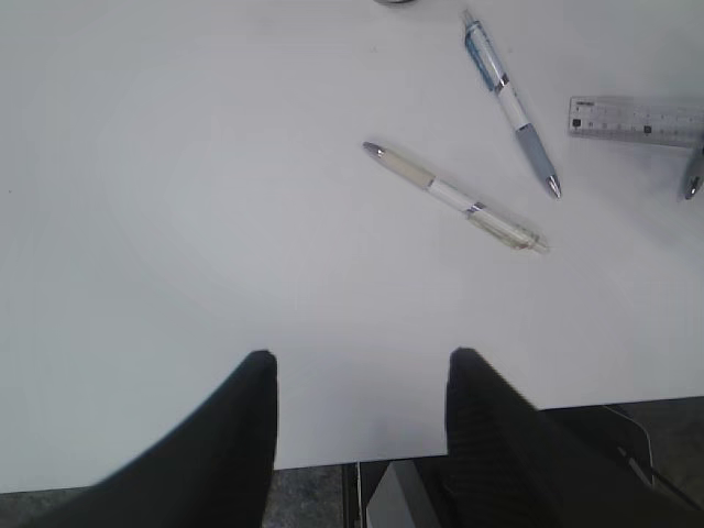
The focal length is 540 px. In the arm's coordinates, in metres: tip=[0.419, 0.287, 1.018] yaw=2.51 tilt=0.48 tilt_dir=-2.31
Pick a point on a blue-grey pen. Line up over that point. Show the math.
Blue-grey pen: at (477, 44)
Going straight down, the gripper lands at: (336, 331)
Gap right in the picture ≈ 0.096 m
Gap up in the picture ≈ 0.200 m
Picture right, in the arm's axes = (cos(yaw), sin(yaw)) = (cos(2.51), sin(2.51)) = (-0.807, 0.590)
Picture up, in the arm's axes = (-sin(yaw), cos(yaw)) = (-0.590, -0.807)
Move = gap right × picture right + gap up × picture up = 0.096 × (-0.807, 0.590) + 0.200 × (-0.590, -0.807) = (-0.195, -0.105) m
Goal = tip + move = (0.419, 0.287) + (-0.195, -0.105) = (0.224, 0.182) m
Length of the move = √((-0.195)² + (-0.105)²) = 0.221 m
Lined up already (within 0.02 m)? 0.221 ≥ 0.02, so no
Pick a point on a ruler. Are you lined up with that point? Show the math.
Ruler: at (636, 120)
Going straight down, the gripper lands at: (336, 331)
Gap right in the picture ≈ 0.213 m
Gap up in the picture ≈ 0.152 m
Picture right, in the arm's axes = (cos(yaw), sin(yaw)) = (cos(2.51), sin(2.51)) = (-0.807, 0.590)
Picture up, in the arm's axes = (-sin(yaw), cos(yaw)) = (-0.590, -0.807)
Move = gap right × picture right + gap up × picture up = 0.213 × (-0.807, 0.590) + 0.152 × (-0.590, -0.807) = (-0.262, 0.003) m
Goal = tip + move = (0.419, 0.287) + (-0.262, 0.003) = (0.157, 0.290) m
Length of the move = √((-0.262)² + 0.003²) = 0.262 m
Lined up (within 0.02 m)? 0.262 ≥ 0.02, so no
